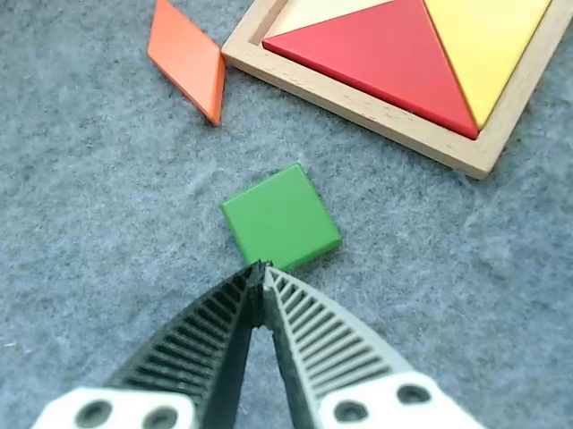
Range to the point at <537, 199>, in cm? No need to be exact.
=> 15 cm or so.
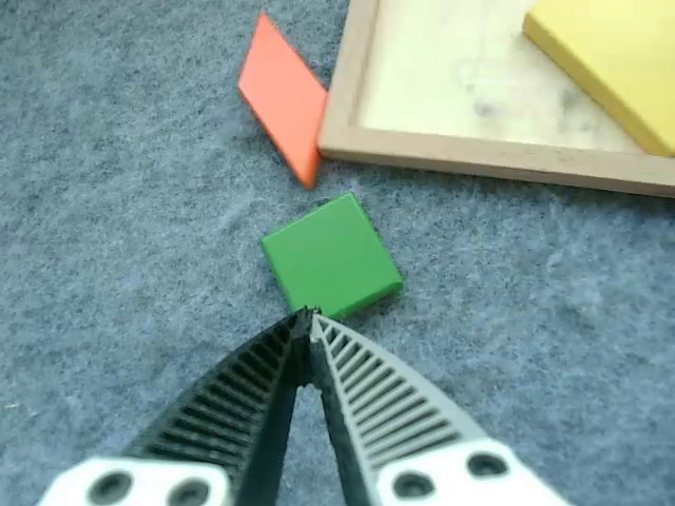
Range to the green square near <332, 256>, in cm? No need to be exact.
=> 15 cm or so.
